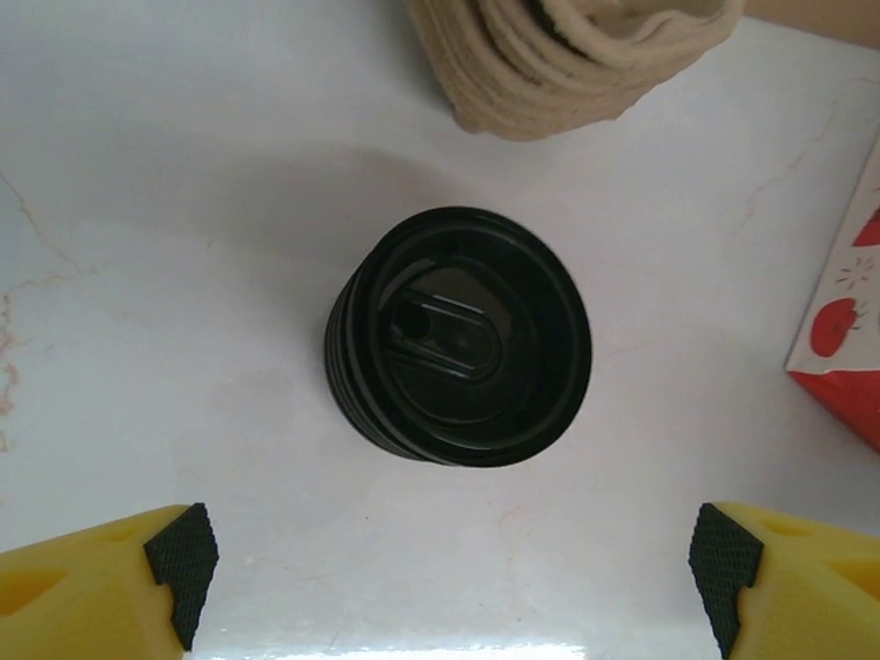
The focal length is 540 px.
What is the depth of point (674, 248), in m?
0.30
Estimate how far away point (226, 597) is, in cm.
20.9
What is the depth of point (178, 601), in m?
0.08
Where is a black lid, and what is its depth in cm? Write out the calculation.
Pixel: (459, 349)
Edges: (458, 208), (458, 464)
Apparent size = 464 − 208 = 256 px
Actual size ≈ 9.1 cm
Distance from the camera = focal length × actual size / apparent size = 540 × 9.1 / 256 = 19.2 cm
